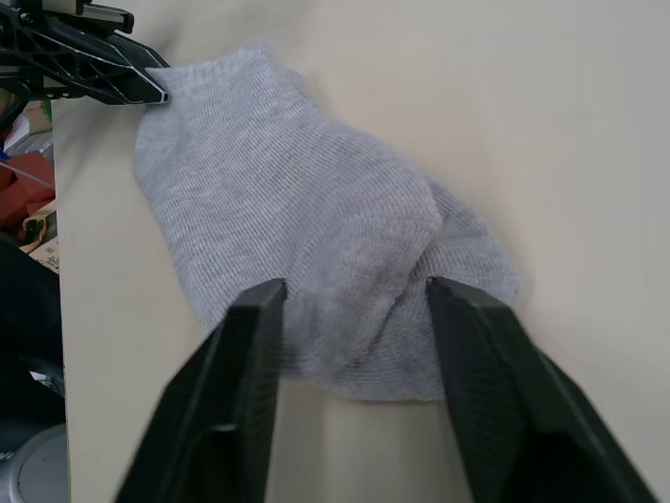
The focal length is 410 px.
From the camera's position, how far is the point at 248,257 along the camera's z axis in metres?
0.124

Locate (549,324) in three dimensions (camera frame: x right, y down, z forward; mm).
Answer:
(51, 18, 100)

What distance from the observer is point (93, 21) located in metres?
0.204

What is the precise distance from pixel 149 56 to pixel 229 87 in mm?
69

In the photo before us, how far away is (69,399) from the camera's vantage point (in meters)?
0.168

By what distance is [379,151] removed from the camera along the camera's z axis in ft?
0.388

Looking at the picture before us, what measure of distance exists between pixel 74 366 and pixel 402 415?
0.497 ft

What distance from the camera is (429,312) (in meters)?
0.097

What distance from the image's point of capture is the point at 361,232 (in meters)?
0.097

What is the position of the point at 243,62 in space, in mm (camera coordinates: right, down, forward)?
(-42, -82, 179)

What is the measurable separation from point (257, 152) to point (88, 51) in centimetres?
11.9

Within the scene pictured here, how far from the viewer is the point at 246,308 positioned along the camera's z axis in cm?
7.6

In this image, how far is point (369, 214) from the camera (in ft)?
0.324

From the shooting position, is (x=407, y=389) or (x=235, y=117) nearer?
(x=407, y=389)

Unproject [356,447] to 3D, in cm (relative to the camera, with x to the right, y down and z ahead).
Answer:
(0.5, 5.1, 10.4)

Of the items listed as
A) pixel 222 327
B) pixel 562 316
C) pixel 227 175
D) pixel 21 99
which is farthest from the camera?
pixel 21 99

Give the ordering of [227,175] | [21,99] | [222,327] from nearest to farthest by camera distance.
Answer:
[222,327], [227,175], [21,99]

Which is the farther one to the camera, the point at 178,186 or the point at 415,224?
the point at 178,186

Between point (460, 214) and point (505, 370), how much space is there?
0.174ft

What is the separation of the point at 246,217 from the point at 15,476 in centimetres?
29.8

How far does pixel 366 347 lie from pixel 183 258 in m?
0.070

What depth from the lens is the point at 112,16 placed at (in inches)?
8.17

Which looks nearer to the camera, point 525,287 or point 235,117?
point 525,287
